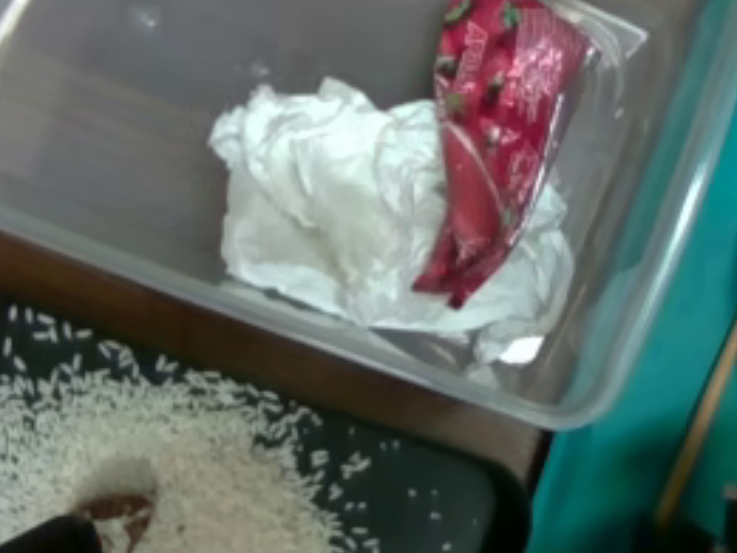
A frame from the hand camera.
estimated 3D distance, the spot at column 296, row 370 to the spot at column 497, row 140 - 5 in
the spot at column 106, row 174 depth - 16 in
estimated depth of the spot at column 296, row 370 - 16 in
